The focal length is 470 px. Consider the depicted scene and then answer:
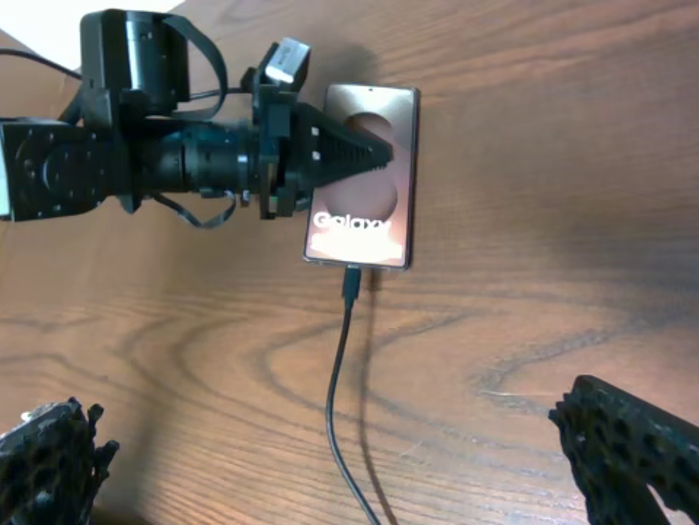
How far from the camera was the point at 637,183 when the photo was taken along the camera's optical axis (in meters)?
0.290

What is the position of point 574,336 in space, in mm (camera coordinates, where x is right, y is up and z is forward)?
(128, -42, 279)

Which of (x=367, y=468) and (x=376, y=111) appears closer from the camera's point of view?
(x=367, y=468)

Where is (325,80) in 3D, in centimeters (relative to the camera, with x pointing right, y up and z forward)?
(-2.5, 18.2, 47.2)

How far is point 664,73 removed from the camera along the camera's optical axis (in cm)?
30.5

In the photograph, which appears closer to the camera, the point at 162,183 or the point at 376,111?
the point at 162,183

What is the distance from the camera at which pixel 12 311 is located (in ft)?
2.239

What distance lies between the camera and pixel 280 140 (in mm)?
322

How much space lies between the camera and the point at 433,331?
32.5 cm

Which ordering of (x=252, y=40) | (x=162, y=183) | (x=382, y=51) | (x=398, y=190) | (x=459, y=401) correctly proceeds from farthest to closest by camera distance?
(x=252, y=40), (x=382, y=51), (x=398, y=190), (x=162, y=183), (x=459, y=401)

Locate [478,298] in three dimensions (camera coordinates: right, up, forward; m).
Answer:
(0.084, -0.023, 0.316)

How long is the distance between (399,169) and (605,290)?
165 mm

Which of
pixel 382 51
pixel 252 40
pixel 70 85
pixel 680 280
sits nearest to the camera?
pixel 680 280

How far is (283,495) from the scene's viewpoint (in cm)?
34.1

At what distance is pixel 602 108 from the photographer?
317 mm

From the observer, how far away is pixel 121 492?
1.411ft

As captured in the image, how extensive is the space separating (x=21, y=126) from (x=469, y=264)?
0.285 metres

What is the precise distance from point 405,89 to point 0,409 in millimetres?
655

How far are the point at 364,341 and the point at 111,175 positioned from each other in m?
0.207

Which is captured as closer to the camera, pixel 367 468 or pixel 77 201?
pixel 77 201

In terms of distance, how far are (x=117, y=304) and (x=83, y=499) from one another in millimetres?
503

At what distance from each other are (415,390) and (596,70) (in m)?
0.246

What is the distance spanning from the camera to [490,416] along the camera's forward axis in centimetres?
28.9
